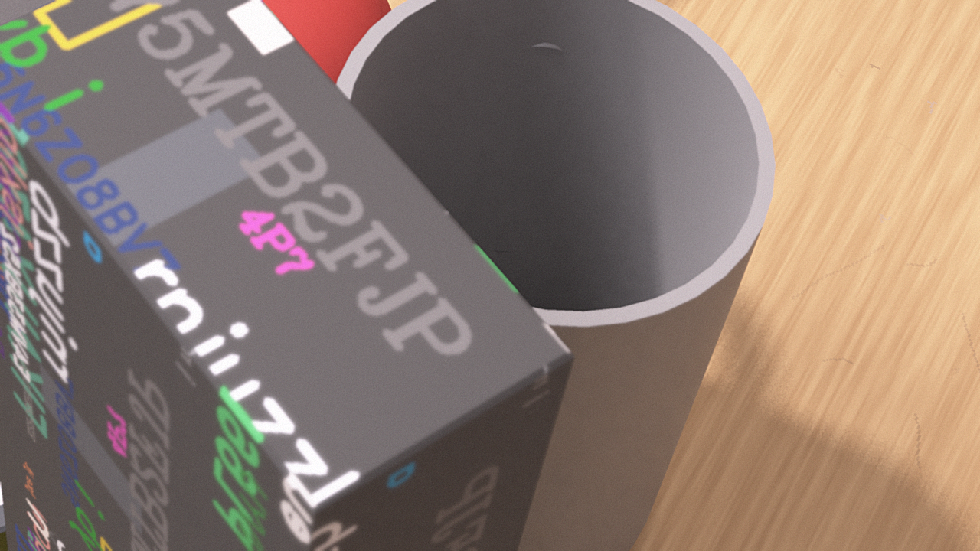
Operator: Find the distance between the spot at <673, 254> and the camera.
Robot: roughly 45 cm
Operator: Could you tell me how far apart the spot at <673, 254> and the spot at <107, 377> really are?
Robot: roughly 17 cm
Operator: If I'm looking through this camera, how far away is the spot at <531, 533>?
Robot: roughly 43 cm
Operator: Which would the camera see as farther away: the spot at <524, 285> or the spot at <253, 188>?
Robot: the spot at <524, 285>
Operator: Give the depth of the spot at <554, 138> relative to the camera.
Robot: roughly 45 cm
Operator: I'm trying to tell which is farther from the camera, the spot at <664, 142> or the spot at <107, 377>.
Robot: the spot at <664, 142>
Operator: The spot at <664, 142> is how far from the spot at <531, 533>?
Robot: roughly 8 cm
